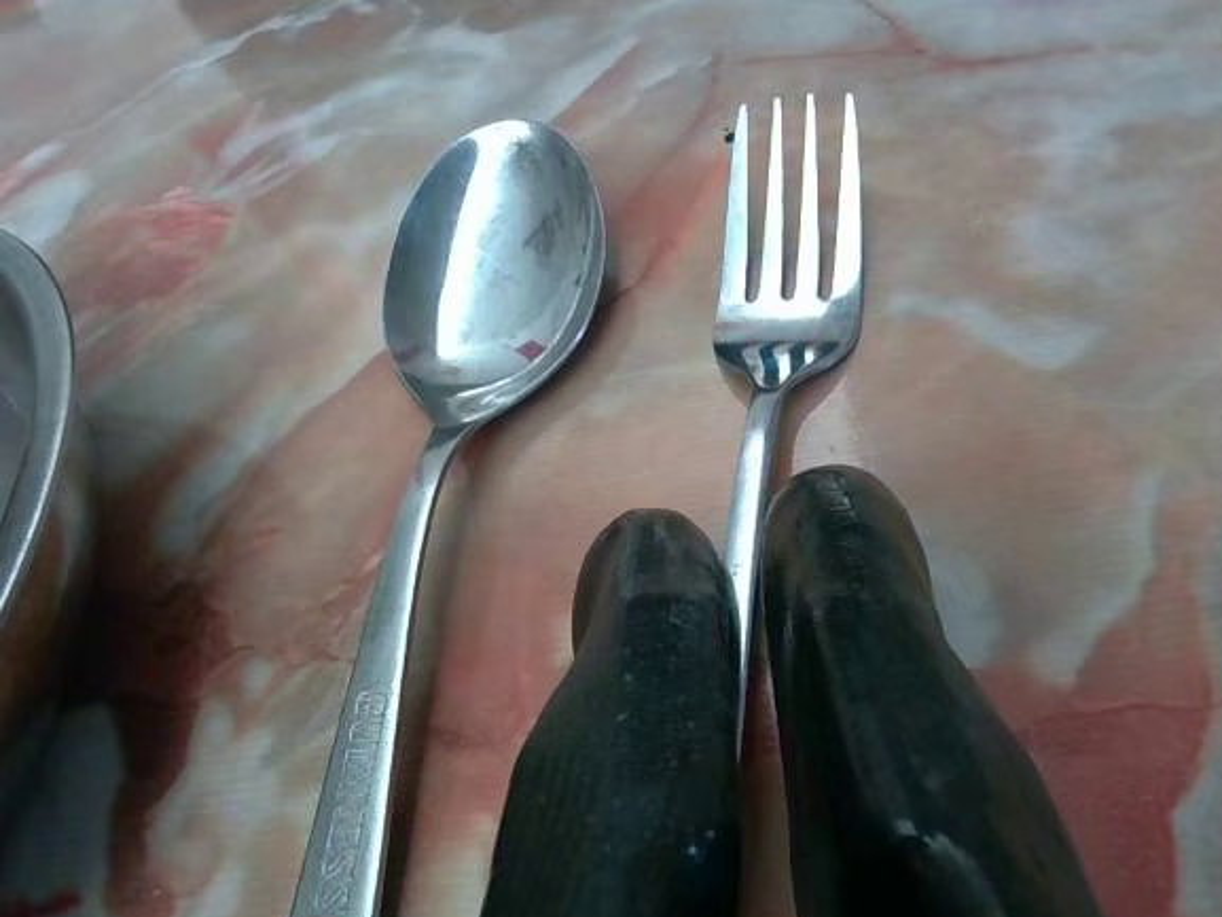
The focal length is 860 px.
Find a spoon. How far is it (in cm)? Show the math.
Position in the image: (500, 244)
Opposite edges: (303, 862), (543, 125)
Size in pixels = √((543 - 303)² + (862 - 125)²) = 775 px
Physical size ≈ 12.3 cm
Distance from the camera = focal length × physical size / size in pixels = 860 × 12.3 / 775 = 13.6 cm
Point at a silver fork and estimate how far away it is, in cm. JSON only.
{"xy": [778, 339], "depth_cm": 13.7}
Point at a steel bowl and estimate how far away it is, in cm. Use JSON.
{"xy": [45, 492], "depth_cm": 11.3}
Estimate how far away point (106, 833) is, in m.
0.120
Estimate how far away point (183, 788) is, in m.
0.121
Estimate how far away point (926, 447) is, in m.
0.124
